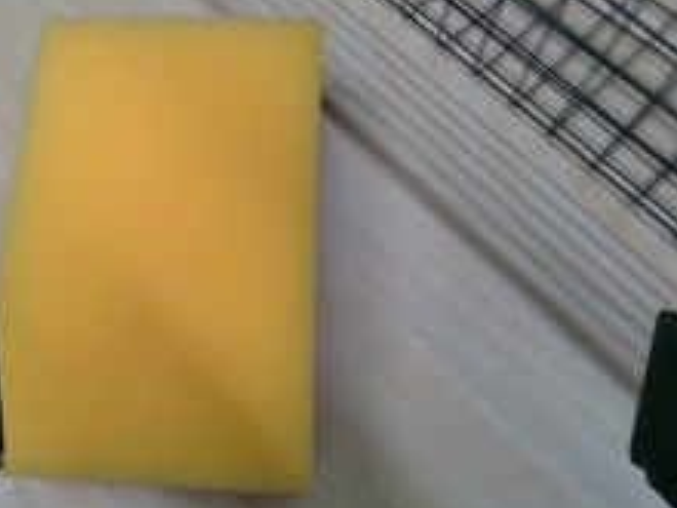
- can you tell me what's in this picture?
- a yellow rectangular sponge sits on a pale wood-look surface, with part of a black wire grid at the top right and dark gripper-like parts at the edges.
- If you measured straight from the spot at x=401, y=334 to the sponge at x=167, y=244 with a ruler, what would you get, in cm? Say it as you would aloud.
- six centimetres
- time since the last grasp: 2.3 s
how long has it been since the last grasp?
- it's been 2.3 seconds since the last grasp.
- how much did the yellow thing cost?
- can't tell from the photo
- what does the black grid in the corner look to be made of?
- metal wire, by the look of it
